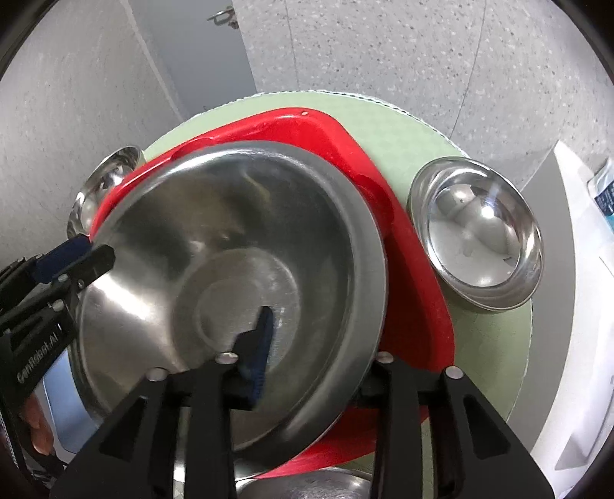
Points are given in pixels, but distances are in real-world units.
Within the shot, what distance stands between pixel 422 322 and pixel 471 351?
0.341 ft

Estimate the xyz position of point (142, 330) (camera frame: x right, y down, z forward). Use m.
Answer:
(-0.133, 0.062, 0.156)

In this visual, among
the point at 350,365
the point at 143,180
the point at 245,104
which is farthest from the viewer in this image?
the point at 245,104

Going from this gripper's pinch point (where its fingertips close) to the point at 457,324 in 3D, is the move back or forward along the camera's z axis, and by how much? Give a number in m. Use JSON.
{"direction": "forward", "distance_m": 0.026}

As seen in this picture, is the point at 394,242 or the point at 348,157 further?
the point at 348,157

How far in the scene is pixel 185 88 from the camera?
1293 mm

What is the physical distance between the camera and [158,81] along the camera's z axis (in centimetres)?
119.3

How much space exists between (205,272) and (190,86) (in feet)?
5.91

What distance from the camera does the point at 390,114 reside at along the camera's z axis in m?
0.27

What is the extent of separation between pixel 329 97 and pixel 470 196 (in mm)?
247

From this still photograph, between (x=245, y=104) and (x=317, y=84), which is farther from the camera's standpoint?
(x=317, y=84)

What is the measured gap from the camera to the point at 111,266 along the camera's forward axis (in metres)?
0.14

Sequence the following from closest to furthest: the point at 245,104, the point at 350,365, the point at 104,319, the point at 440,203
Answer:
the point at 350,365 → the point at 104,319 → the point at 440,203 → the point at 245,104

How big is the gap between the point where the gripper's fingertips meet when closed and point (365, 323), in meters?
0.05

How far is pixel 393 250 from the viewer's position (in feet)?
0.36

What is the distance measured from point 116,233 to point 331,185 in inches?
6.57

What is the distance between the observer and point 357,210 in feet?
0.35

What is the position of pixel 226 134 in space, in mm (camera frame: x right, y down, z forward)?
(-63, -99, 168)

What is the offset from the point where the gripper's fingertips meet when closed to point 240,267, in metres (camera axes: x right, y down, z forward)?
(-0.054, -0.027, 0.062)

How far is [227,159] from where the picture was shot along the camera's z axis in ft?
0.49

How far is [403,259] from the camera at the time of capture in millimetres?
107

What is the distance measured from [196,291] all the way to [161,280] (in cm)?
3.3

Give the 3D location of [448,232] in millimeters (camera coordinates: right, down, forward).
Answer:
(129, -20, 182)

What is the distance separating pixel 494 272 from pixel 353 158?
15.7 cm

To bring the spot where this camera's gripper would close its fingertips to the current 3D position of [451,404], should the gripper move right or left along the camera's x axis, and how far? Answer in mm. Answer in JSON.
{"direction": "right", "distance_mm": 45}

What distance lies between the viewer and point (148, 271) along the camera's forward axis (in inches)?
6.65

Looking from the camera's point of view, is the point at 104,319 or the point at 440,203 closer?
the point at 104,319
